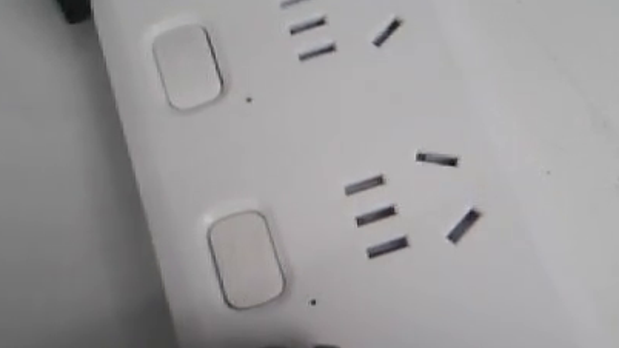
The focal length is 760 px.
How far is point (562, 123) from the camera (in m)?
0.15
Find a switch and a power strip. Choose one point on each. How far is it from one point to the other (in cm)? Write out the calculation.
Switch: pixel (184, 50), depth ≈ 14.5 cm
Power strip: pixel (330, 204), depth ≈ 13.3 cm
Offset in the image plane ≈ 4.0 cm
Depth offset = 14.5 − 13.3 = 1.2 cm
Distance = √(offset in the image plane² + depth offset²) = √(4.0² + 1.2²) = 4.2 cm
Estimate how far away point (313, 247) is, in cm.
13.2
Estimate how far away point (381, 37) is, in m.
0.14
